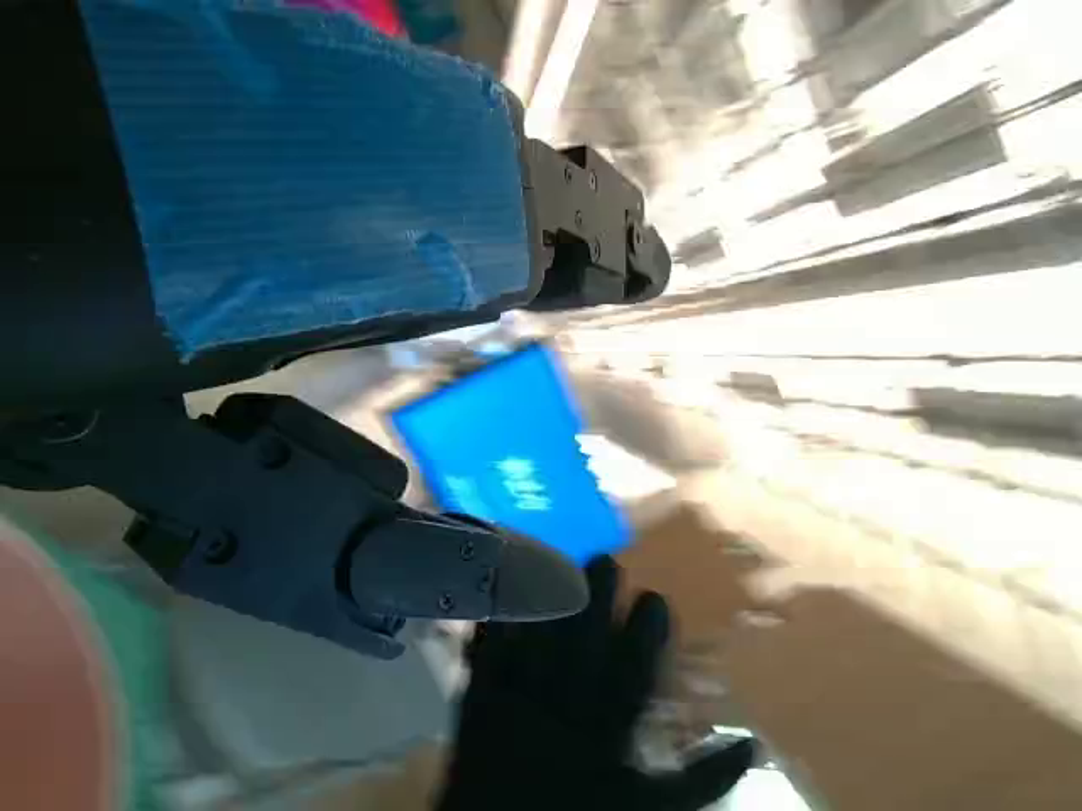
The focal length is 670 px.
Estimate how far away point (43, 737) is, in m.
0.294
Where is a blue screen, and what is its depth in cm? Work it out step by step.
Location: (506, 457)
Edge pixels: (435, 502), (579, 441)
Size in the image = √((579 − 435)² + (502 − 441)²) = 156 px
Real size ≈ 37.6 cm
Depth = focal length × real size ÷ size in the image = 670 × 37.6 ÷ 156 = 161.5 cm
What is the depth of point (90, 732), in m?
0.302
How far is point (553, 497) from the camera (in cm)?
158.1
